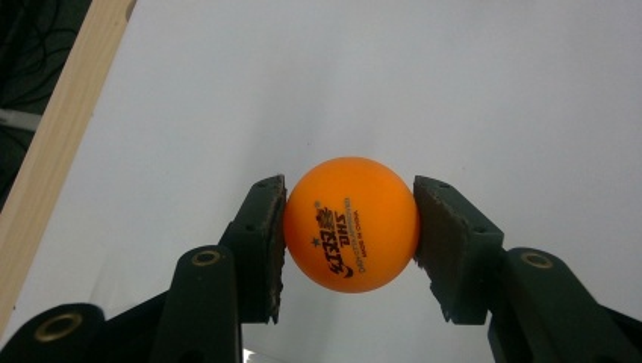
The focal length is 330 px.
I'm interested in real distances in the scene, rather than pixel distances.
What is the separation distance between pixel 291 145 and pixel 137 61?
218 millimetres

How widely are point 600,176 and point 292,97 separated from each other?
249 mm

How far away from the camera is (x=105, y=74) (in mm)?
393

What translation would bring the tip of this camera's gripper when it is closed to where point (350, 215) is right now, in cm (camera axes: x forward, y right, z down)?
(-3.9, -0.3, 0.0)

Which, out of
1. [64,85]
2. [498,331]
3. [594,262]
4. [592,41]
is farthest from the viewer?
[64,85]

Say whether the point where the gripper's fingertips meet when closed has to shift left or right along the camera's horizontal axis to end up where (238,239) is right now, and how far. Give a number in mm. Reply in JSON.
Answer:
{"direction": "left", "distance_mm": 27}

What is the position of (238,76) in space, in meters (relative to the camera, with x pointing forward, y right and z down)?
(0.328, -0.083, -0.106)

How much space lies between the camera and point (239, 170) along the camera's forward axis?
0.30 metres

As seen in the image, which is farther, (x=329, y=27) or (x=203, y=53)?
(x=203, y=53)

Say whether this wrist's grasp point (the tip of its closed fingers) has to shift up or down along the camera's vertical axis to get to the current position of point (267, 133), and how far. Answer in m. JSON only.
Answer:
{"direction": "up", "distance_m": 0.052}

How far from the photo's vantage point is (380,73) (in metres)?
0.29

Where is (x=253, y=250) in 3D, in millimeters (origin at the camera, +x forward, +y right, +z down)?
(70, -14, 15)

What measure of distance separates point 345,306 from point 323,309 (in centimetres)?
1.8

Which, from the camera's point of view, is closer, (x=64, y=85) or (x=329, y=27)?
(x=329, y=27)

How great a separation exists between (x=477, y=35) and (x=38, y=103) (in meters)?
1.68

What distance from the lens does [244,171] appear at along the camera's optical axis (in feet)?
0.99

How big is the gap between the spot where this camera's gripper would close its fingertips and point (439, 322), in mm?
170

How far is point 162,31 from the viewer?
0.37 metres

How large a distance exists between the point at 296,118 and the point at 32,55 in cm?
173.4

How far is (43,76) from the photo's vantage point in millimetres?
1373

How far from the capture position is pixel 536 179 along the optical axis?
24.1 centimetres

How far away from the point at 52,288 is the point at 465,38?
1.481 ft

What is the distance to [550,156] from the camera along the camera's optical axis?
24.3 cm

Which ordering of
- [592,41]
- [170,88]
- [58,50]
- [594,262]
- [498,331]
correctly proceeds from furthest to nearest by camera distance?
1. [58,50]
2. [170,88]
3. [592,41]
4. [594,262]
5. [498,331]

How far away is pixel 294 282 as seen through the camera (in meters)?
0.27

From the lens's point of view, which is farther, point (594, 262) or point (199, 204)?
point (199, 204)

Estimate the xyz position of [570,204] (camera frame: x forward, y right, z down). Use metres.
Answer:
(0.232, 0.177, 0.017)
